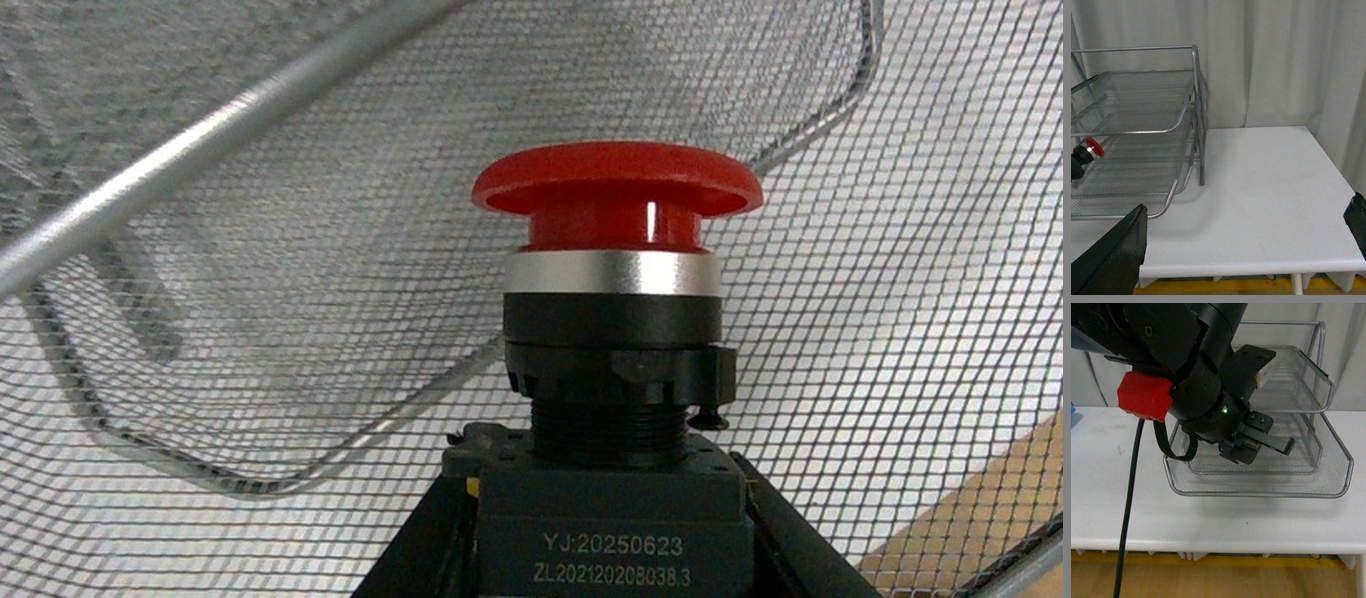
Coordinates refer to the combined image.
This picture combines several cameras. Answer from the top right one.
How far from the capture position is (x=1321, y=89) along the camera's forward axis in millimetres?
698

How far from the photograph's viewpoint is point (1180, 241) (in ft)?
1.322

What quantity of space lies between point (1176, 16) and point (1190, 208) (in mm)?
446

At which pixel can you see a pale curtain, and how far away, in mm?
(1297, 61), 646 mm

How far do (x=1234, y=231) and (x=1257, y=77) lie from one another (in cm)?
42.4

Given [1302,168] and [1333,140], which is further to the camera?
[1333,140]

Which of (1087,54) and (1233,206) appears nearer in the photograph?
(1233,206)

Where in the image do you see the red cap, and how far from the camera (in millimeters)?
[1094, 146], 393 millimeters

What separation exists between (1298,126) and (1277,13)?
328 mm

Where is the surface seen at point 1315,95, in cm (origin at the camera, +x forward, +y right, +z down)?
(70.8, 28.0, -15.0)

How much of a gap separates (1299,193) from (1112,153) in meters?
0.474

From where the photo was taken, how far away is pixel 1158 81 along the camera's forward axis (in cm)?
65.3

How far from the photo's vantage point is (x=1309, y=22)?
60.3cm

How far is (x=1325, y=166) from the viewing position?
0.582m

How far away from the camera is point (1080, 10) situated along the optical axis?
1.863ft

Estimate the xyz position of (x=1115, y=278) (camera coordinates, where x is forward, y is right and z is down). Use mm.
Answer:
(73, -32, 40)

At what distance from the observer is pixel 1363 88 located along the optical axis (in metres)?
0.668

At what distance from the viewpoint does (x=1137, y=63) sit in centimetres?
63.3

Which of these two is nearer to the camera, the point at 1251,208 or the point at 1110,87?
the point at 1251,208
